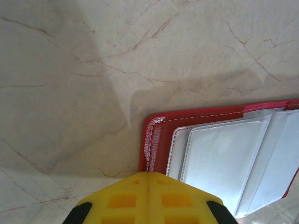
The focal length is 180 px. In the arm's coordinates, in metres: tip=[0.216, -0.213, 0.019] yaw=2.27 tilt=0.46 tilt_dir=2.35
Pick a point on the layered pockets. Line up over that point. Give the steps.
Layered pockets: pixel (219, 158)
Going straight down, the gripper lands at: (144, 176)
Error right in the picture ≈ 0.045 m
Error up in the picture ≈ 0.000 m
Picture right, in the arm's axes = (cos(yaw), sin(yaw)) = (cos(2.27), sin(2.27)) = (-0.644, 0.765)
Picture up, in the arm's axes = (-sin(yaw), cos(yaw)) = (-0.765, -0.644)
Move = error right · picture right + error up · picture up = 0.045 · (-0.644, 0.765) + 0.000 · (-0.765, -0.644) = (-0.029, 0.034) m
Goal = tip + move = (0.216, -0.213) + (-0.029, 0.034) = (0.187, -0.179) m
Length of the move = √((-0.029)² + 0.034²) = 0.045 m
Lined up already (within 0.02 m)? 0.045 ≥ 0.02, so no
